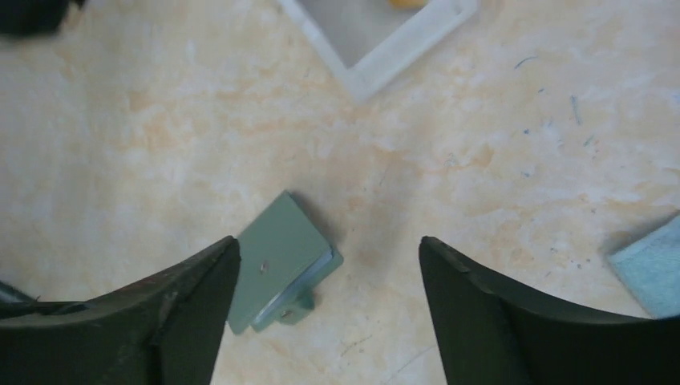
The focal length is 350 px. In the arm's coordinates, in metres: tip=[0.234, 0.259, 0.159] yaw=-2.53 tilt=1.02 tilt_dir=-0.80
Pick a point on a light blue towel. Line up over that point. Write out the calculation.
Light blue towel: at (645, 264)
Where the gripper would land: (378, 242)
Error right in the picture ≈ 0.183 m
Error up in the picture ≈ -0.013 m
Picture right, in the arm's axes = (cos(yaw), sin(yaw)) = (cos(-2.53), sin(-2.53)) = (-0.819, -0.574)
Picture up, in the arm's axes = (-sin(yaw), cos(yaw)) = (0.574, -0.819)
Move = error right × picture right + error up × picture up = 0.183 × (-0.819, -0.574) + (-0.013) × (0.574, -0.819) = (-0.157, -0.094) m
Goal = tip + move = (0.234, 0.259) + (-0.157, -0.094) = (0.077, 0.165) m
Length of the move = √((-0.157)² + (-0.094)²) = 0.183 m
Already lined up (within 0.02 m)? 0.183 ≥ 0.02, so no
